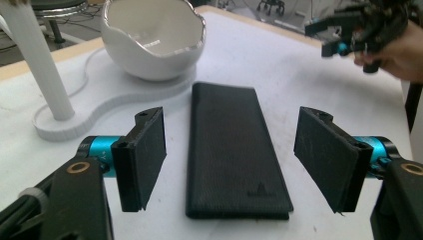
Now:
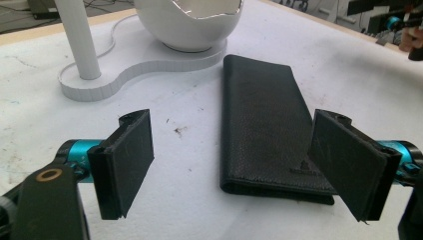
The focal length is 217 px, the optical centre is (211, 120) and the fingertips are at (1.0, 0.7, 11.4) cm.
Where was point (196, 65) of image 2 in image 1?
[166, 94]
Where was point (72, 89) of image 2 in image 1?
[46, 132]
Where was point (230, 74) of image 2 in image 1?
[198, 102]
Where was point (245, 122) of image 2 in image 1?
[209, 151]
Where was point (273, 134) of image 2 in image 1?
[234, 160]
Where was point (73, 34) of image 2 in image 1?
[41, 77]
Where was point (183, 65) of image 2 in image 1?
[153, 95]
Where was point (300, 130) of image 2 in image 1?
[260, 153]
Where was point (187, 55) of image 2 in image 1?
[157, 85]
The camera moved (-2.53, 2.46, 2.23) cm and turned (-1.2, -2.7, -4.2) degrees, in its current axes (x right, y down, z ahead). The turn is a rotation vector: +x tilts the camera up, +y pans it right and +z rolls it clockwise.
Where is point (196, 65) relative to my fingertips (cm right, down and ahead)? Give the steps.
Match in image 1: (166, 94)
Lens distortion: small
Corrected for the turn = (166, 94) rotated by (1.2, 2.7, 4.2) degrees = (179, 87)
Shift in y = 87 − 65 = 22 px
Pixels from centre = 87 − 120 = -33 px
Depth = (focal length × move down − pixels from centre × move ahead) / shift = (217 × 2.46 − (-33) × 2.23) / 22 = (533.82 − (-73.59)) / 22 = 607.41 / 22 = 27.6 cm
Right of the camera = (x − centre x) × depth / focal length = (196 − 211) × 27.6 / 217 = -1.9 cm
Down from the camera = (y − centre y) × depth / focal length = (65 − 120) × 27.6 / 217 = -7.0 cm
Offset = (right, down, depth) − fingertips = (-1.9, -7.0, 27.6) − (1.0, 0.7, 11.4) = (-2.9, -7.7, 16.2) cm
Between the fingers? no
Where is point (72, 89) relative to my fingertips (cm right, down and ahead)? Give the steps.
Match in image 1: (46, 132)
Lens distortion: small
Corrected for the turn = (46, 132) rotated by (1.2, 2.7, 4.2) degrees = (61, 116)
Shift in y = 116 − 89 = 27 px
Pixels from centre = 116 − 120 = -4 px
Depth = (focal length × move down − pixels from centre × move ahead) / shift = (217 × 2.46 − (-4) × 2.23) / 27 = (533.82 − (-8.92)) / 27 = 542.74 / 27 = 20.1 cm
Right of the camera = (x − centre x) × depth / focal length = (72 − 211) × 20.1 / 217 = -12.9 cm
Down from the camera = (y − centre y) × depth / focal length = (89 − 120) × 20.1 / 217 = -2.9 cm
Offset = (right, down, depth) − fingertips = (-12.9, -2.9, 20.1) − (1.0, 0.7, 11.4) = (-13.9, -3.6, 8.7) cm
Between the fingers? no
